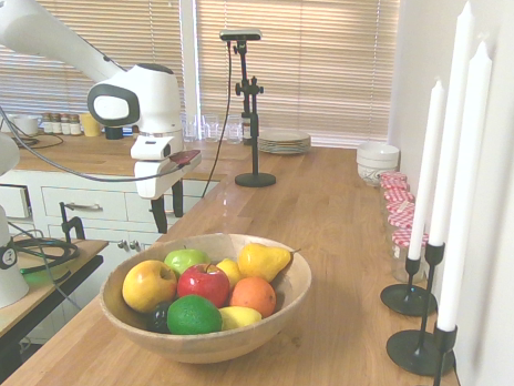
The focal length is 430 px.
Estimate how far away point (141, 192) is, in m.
0.860
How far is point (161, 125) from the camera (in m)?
0.874
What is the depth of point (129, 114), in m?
0.850
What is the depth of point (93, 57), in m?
0.928
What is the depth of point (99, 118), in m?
0.855
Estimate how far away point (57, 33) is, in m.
0.862
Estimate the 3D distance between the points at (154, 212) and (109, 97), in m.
0.249
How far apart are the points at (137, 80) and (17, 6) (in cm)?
24.2
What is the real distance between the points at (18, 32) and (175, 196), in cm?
43.2
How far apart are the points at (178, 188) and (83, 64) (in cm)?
32.9
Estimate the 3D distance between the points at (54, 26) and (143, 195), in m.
0.377
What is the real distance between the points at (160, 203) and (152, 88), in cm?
23.6
